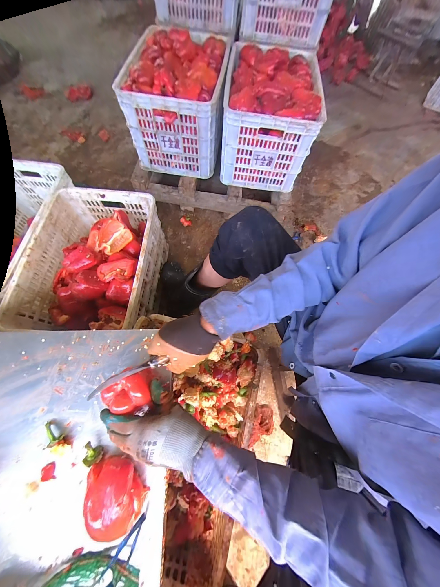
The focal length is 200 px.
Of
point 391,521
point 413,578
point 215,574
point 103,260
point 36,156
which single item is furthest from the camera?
point 36,156

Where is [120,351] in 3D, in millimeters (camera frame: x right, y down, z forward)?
(-212, 123, 429)

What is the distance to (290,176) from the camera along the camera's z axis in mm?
865

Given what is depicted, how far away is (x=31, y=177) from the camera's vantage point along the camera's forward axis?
80.0 centimetres

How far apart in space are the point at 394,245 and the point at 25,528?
679 mm

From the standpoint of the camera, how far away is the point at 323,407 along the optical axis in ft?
1.016

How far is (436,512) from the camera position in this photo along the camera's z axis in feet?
0.536

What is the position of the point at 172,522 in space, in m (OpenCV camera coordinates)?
(-0.118, 0.565, 0.496)

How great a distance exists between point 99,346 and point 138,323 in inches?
5.17

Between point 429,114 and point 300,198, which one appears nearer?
point 300,198

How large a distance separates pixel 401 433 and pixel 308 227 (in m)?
1.031

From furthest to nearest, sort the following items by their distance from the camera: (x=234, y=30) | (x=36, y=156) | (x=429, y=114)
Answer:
(x=429, y=114) > (x=36, y=156) > (x=234, y=30)

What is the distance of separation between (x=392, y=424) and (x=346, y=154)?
177.6cm

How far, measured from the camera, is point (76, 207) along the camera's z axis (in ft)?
2.522

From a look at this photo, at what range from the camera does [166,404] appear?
0.337 m

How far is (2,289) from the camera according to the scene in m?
0.572

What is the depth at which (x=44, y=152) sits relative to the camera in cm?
114.4

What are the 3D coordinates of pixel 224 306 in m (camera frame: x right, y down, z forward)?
(0.007, 0.020, 0.313)

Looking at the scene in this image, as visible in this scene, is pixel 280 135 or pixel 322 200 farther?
pixel 322 200

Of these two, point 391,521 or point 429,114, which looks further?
point 429,114

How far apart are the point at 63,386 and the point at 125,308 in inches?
11.23

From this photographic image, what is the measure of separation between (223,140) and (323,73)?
1.716 metres

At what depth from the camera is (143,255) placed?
0.620 meters
